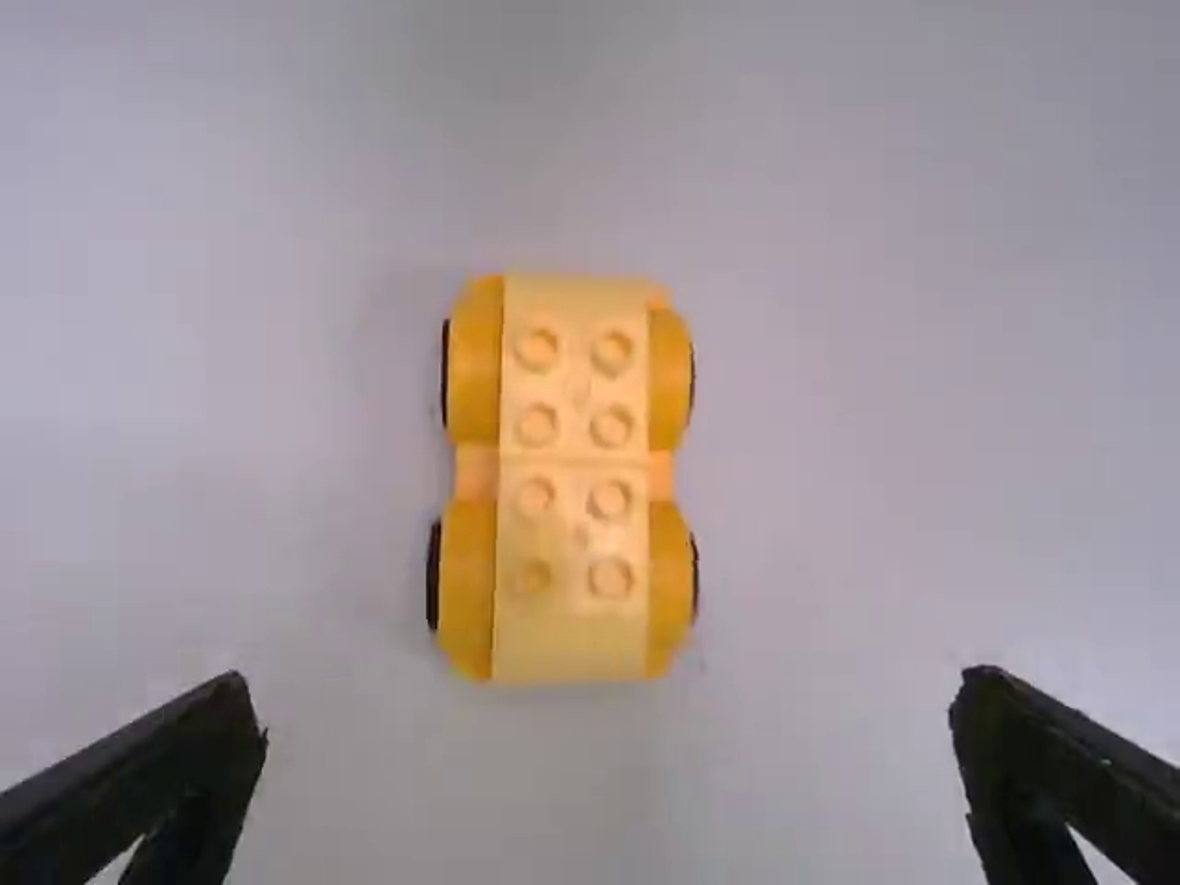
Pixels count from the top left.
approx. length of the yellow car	3.5 in
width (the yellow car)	2.0 in
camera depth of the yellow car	6.0 in
